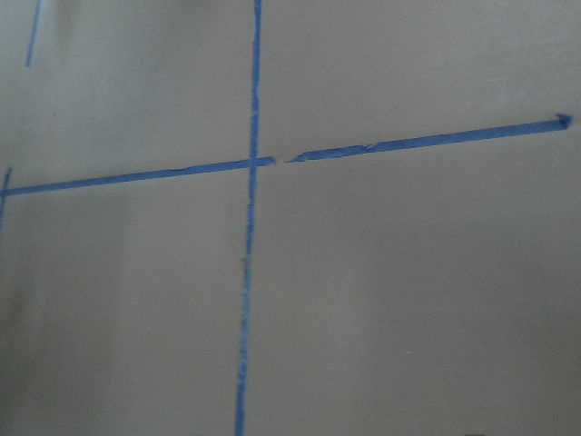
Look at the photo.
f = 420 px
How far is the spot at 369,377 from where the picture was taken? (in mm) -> 381
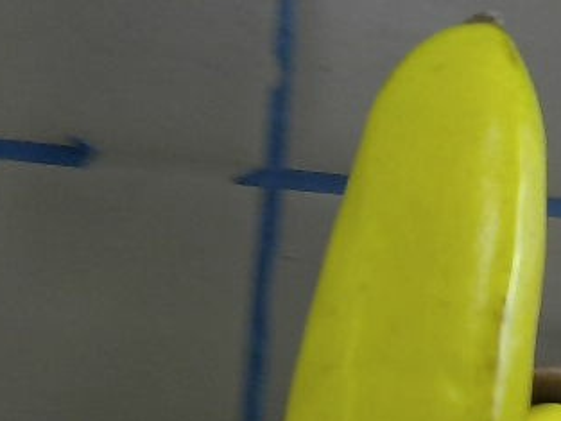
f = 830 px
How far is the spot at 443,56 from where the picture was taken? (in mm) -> 152
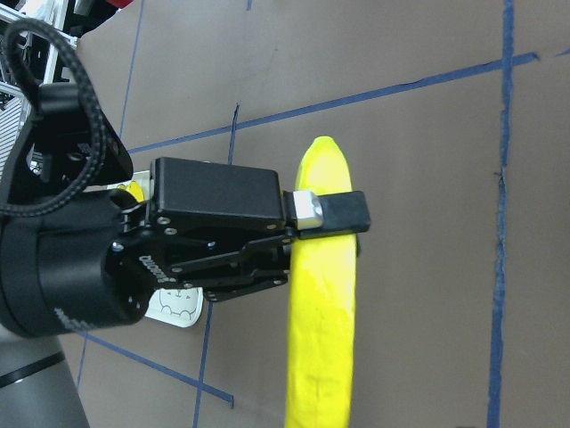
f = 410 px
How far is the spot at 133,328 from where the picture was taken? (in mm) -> 758
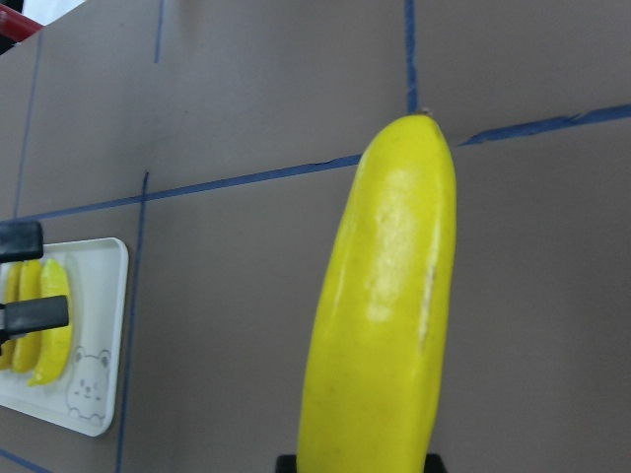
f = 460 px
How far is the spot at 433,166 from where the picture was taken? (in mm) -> 142
